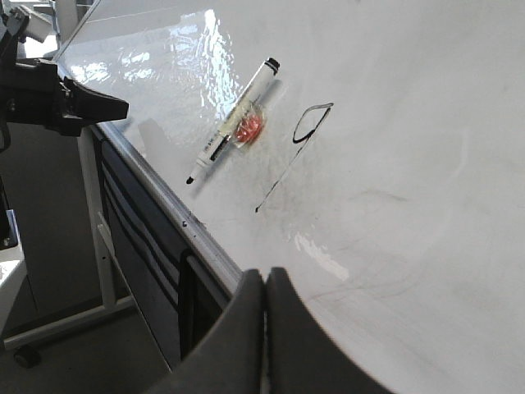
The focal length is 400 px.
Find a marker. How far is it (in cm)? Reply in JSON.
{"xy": [259, 82], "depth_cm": 36.2}
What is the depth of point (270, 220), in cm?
31.9
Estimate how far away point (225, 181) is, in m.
0.370
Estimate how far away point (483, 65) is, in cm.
26.3
